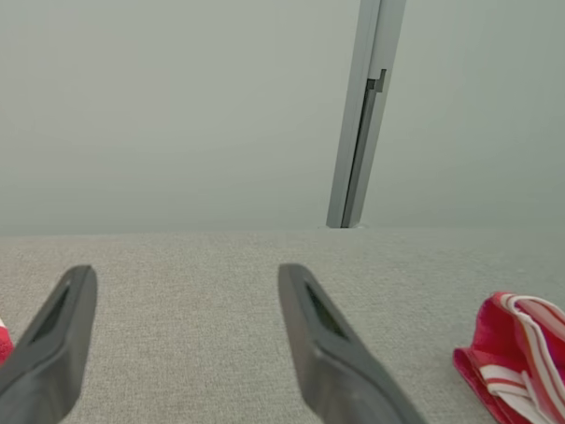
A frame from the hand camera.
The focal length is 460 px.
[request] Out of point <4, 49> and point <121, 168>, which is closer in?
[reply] point <4, 49>
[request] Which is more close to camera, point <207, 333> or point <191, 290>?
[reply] point <207, 333>
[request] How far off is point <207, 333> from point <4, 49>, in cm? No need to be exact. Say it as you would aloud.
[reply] fifty-one centimetres
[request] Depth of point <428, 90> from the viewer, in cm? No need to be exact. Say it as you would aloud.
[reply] seventy-nine centimetres
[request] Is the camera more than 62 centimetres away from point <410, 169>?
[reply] yes
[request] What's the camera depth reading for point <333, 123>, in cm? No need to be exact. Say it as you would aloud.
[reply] seventy-six centimetres
